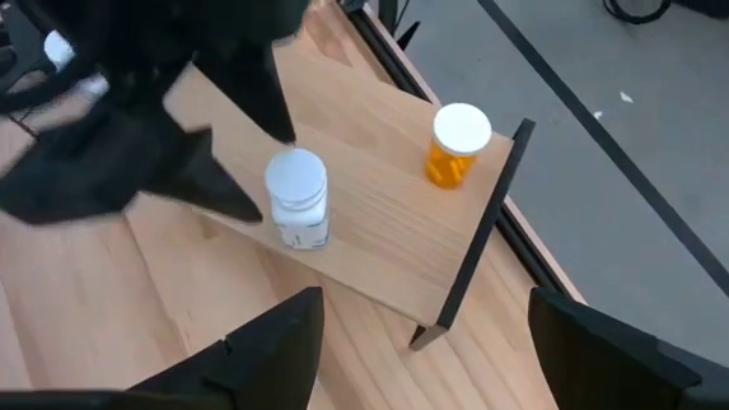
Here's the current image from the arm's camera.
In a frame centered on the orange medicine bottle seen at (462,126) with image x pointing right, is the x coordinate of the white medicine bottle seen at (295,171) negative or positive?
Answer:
negative
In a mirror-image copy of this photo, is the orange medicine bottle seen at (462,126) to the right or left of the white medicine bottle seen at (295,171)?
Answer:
left
